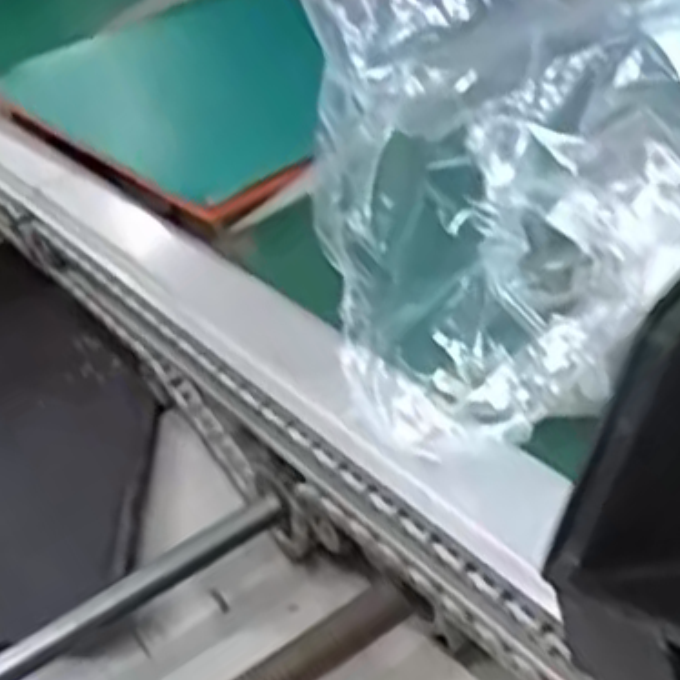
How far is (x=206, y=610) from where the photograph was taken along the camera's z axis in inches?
22.21

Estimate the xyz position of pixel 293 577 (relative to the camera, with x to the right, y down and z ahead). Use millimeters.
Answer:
(-23, 118, 569)

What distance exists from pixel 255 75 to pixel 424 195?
69.2 centimetres

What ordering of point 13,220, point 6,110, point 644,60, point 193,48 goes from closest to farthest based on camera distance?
1. point 644,60
2. point 13,220
3. point 6,110
4. point 193,48

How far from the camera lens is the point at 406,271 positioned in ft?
1.61

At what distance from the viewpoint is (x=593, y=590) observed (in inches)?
11.29

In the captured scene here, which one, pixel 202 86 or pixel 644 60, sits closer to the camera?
pixel 644 60

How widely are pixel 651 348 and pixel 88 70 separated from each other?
799 millimetres

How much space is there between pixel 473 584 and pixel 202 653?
7.37 inches

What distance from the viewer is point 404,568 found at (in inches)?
18.28

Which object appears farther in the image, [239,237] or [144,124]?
[144,124]

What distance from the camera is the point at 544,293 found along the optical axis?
0.48 metres

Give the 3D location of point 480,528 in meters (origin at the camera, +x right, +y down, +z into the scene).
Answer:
(0.050, 0.066, 0.402)

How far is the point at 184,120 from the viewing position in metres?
1.13

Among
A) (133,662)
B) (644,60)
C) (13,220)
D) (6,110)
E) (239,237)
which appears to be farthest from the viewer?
(6,110)

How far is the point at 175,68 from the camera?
1.06 meters

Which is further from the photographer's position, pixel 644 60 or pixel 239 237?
pixel 239 237

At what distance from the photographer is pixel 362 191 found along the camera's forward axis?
476 millimetres

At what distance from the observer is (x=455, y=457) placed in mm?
412

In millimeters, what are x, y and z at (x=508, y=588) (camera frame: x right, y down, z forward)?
(58, 85, 392)

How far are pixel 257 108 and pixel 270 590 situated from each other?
0.70 metres

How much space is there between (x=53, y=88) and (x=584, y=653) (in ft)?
2.66

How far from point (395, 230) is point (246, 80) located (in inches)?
27.29
